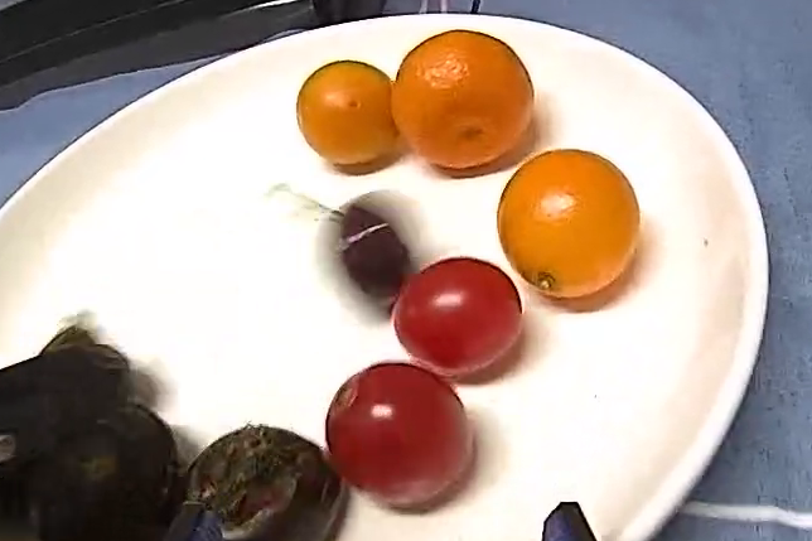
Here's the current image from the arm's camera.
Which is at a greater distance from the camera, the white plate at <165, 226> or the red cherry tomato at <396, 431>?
white plate

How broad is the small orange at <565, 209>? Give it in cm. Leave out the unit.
3.6

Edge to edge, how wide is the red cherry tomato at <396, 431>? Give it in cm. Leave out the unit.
3.3

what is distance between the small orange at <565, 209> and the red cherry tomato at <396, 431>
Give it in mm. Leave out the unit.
69

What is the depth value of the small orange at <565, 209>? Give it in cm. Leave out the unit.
18.4

